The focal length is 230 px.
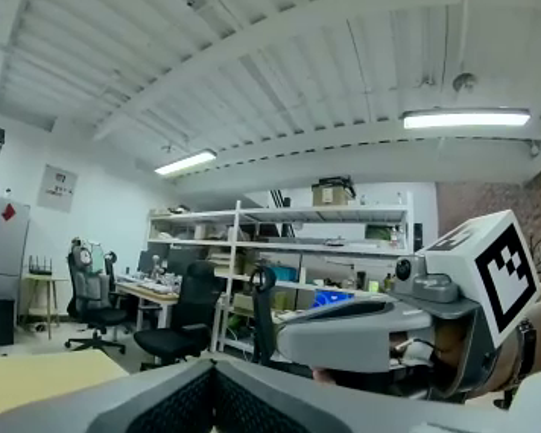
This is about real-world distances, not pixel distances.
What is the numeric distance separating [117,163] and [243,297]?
301.6cm

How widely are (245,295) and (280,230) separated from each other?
367.7 centimetres

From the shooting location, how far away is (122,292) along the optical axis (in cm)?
232.2

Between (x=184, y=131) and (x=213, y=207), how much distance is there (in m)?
1.97

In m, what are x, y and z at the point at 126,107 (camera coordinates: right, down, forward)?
(-1.646, -1.396, 2.330)

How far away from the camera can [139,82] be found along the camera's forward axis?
212.0 centimetres

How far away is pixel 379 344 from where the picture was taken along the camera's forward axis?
0.13 metres

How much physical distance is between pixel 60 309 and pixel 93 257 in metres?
1.26

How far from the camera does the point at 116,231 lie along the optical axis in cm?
315.3

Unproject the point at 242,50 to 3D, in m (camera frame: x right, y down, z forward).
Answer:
(-0.164, -1.352, 1.698)

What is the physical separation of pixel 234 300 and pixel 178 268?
0.95 meters

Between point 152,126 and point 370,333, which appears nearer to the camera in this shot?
point 370,333

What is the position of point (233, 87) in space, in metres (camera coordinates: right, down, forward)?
(-0.343, -1.392, 2.328)

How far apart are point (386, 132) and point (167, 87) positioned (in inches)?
98.17

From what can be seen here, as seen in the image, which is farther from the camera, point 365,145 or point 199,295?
point 365,145

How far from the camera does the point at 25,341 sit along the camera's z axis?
1.32 m

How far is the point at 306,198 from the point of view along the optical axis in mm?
5862

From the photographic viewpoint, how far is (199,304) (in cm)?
195.2

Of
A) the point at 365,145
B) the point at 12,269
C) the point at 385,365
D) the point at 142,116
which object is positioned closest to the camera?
the point at 385,365

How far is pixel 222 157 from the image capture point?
3.72 meters

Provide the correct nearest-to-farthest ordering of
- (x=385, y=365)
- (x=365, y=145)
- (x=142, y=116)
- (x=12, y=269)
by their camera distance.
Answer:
(x=385, y=365) < (x=12, y=269) < (x=142, y=116) < (x=365, y=145)

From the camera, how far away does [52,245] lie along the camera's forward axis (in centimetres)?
217.0

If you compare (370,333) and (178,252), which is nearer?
(370,333)
